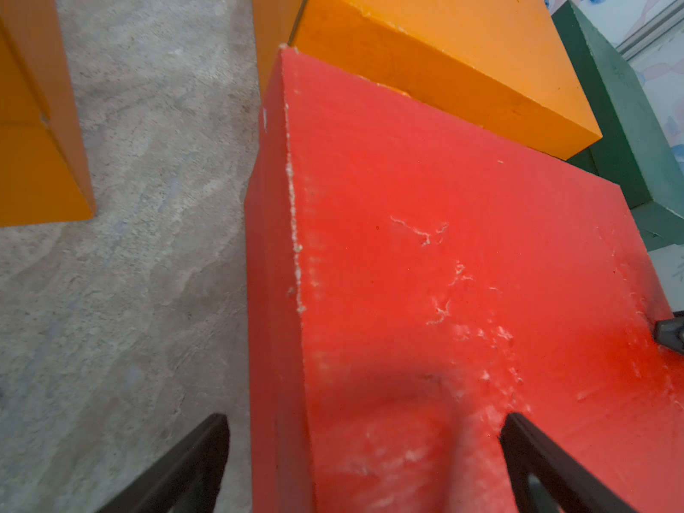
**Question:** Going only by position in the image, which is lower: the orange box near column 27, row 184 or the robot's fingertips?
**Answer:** The robot's fingertips

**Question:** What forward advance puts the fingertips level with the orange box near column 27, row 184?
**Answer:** Around 6.3 centimetres

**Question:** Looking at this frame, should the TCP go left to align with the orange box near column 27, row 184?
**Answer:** Yes

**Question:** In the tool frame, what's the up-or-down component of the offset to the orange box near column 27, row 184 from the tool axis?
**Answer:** Up: 6.0 centimetres

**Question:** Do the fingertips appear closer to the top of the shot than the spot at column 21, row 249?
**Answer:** No

